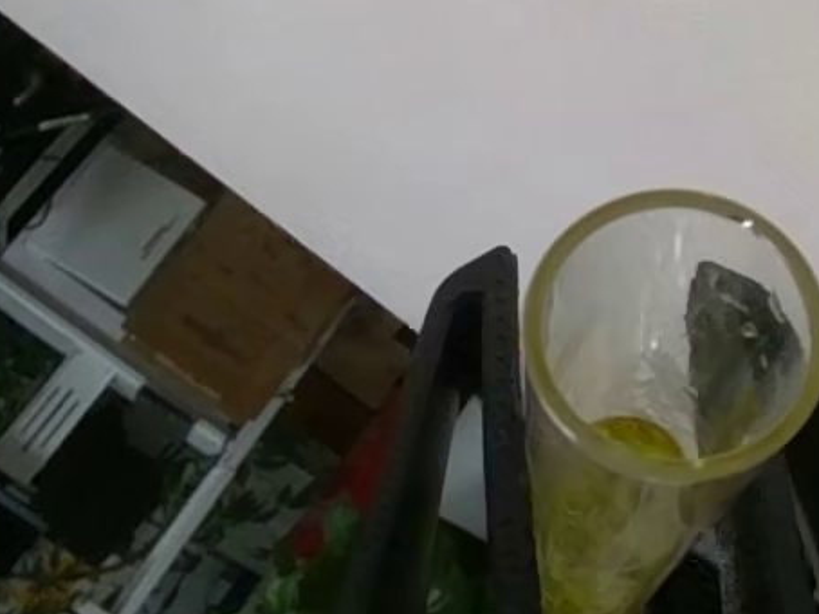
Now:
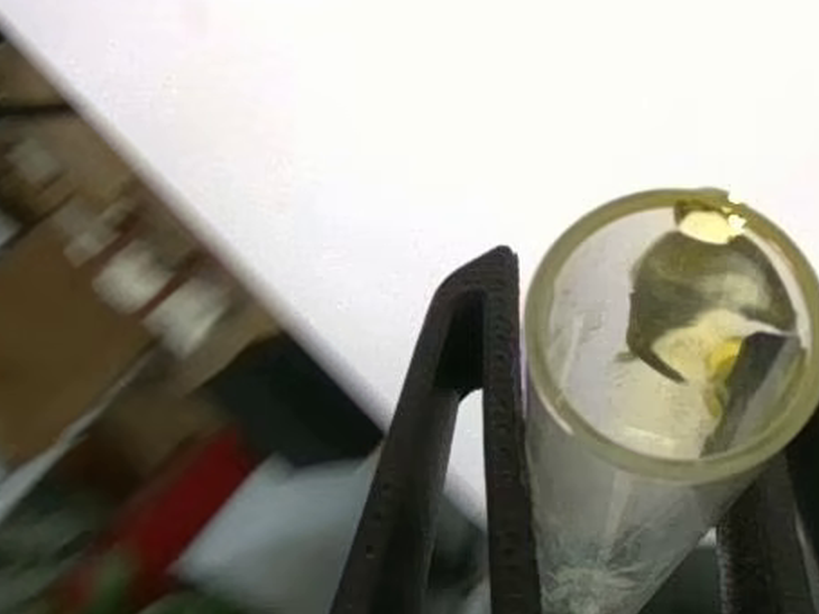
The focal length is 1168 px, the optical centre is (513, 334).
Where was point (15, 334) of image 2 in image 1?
[222, 297]
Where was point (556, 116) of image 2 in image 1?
[565, 73]
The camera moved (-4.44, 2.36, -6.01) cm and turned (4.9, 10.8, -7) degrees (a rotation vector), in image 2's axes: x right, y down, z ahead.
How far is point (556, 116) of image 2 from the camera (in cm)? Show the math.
Same point in image 1: (565, 73)
Lens distortion: small
Without the rotation = (565, 73) rotated by (-4.9, -10.8, 7) degrees = (370, 169)
Parallax in x = 370 - 556 = -186 px
Pixels from centre = 370 - 513 = -143 px
Depth = (focal length * move right - pixels from centre * move ahead) / parallax = (1168 * (-4.44) - (-143) * (-6.01)) / (-186) = (-5185.92 - 859.43) / (-186) = -6045.35 / (-186) = 32.5 cm
